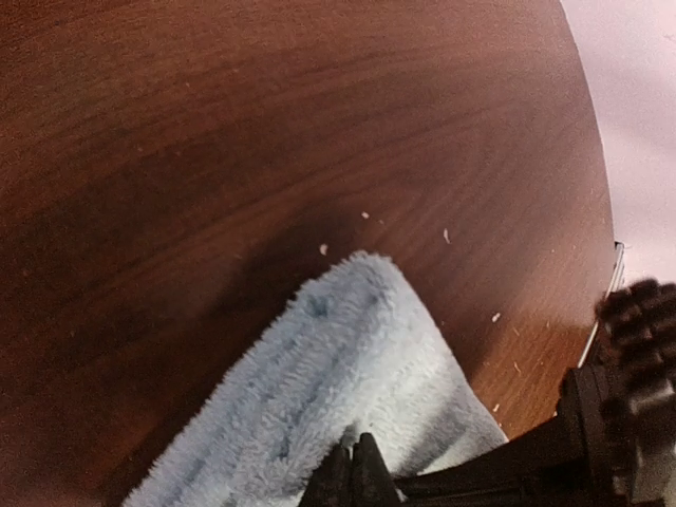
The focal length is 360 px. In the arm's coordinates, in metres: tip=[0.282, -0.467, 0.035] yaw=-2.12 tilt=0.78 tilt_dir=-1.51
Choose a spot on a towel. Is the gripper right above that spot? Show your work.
Towel: at (355, 359)
Where the gripper would land: (305, 419)
Offset right in the picture ≈ 0.001 m
Offset up in the picture ≈ 0.027 m
Picture right, in the arm's axes = (cos(yaw), sin(yaw)) = (cos(-2.12), sin(-2.12)) = (-0.522, -0.853)
Picture up, in the arm's axes = (-sin(yaw), cos(yaw)) = (0.853, -0.522)
Move = offset right * picture right + offset up * picture up = 0.001 * (-0.522, -0.853) + 0.027 * (0.853, -0.522) = (0.023, -0.015) m
Goal = tip + move = (0.282, -0.467) + (0.023, -0.015) = (0.305, -0.482) m
Length of the move = sqrt(0.023^2 + (-0.015)^2) = 0.027 m
Lined up (within 0.02 m)? 0.027 >= 0.02, so no
